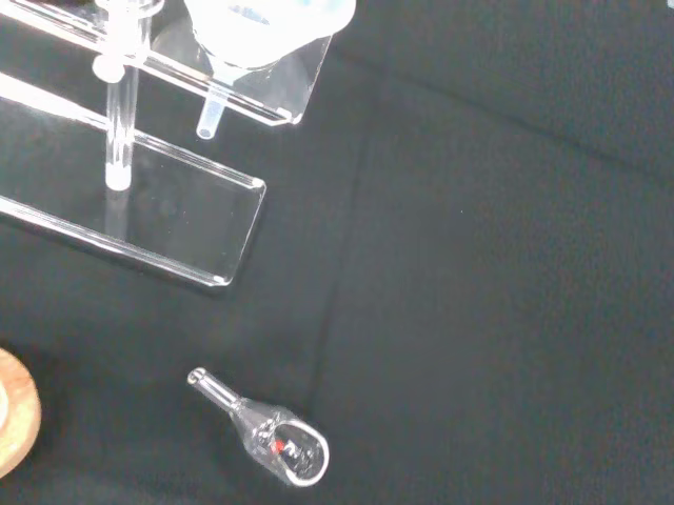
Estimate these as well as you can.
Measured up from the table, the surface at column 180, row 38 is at 189 millimeters.
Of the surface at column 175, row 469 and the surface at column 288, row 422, the surface at column 288, row 422 is higher.
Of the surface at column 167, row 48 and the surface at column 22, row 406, the surface at column 167, row 48 is higher.
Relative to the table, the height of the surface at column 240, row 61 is 194 millimeters.
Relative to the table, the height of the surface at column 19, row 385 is 23 millimeters.
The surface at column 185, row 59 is 186 millimeters above the table.
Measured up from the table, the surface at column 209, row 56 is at 188 millimeters.
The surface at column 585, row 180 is 0 millimeters above the table.
